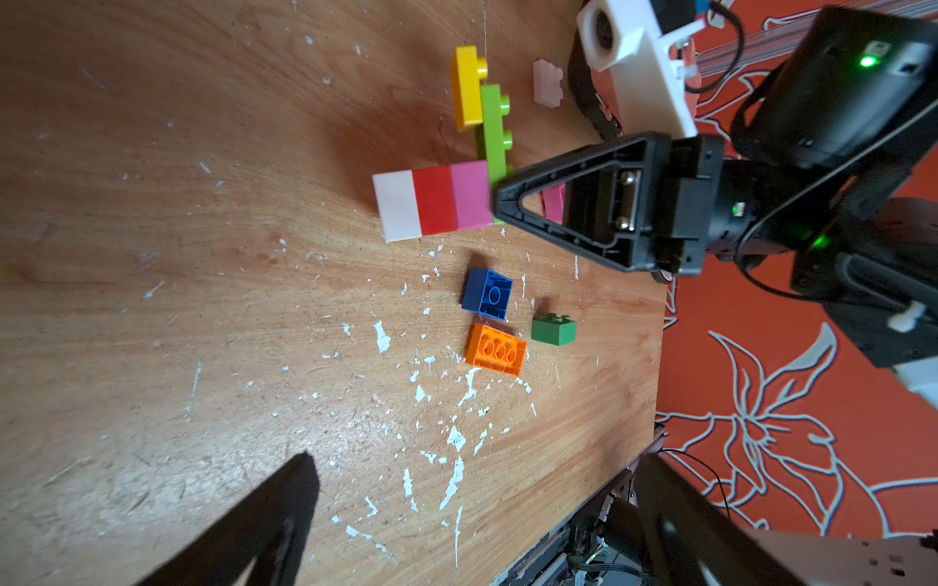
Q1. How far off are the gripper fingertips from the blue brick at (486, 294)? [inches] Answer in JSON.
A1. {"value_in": 6.4}

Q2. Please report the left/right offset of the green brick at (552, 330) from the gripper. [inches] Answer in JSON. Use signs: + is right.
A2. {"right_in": 2.9}

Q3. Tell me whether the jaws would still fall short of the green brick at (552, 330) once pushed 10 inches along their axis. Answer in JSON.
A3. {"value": false}

